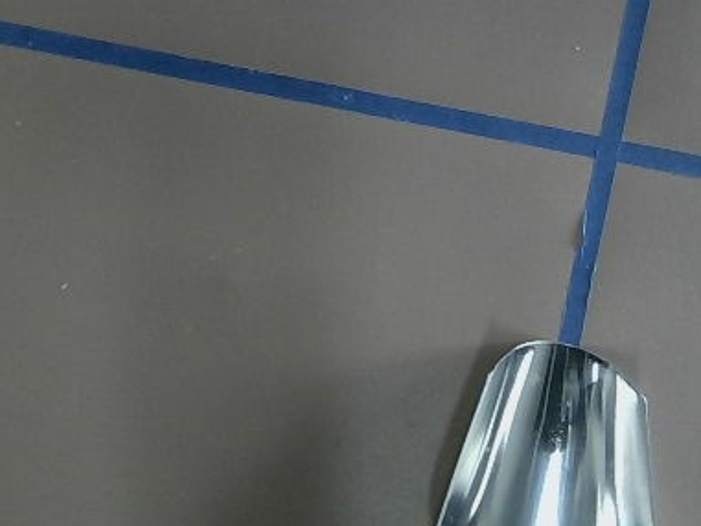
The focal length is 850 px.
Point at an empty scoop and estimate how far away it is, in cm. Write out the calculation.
Pixel: (549, 506)
Edge pixels: (446, 496), (652, 496)
Size in the image = 652 − 446 = 206 px
True size ≈ 8.9 cm
Distance = focal length × true size ÷ size in the image = 850 × 8.9 ÷ 206 = 36.7 cm
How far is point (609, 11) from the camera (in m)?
0.373
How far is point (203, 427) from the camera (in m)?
0.377
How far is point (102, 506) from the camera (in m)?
0.377
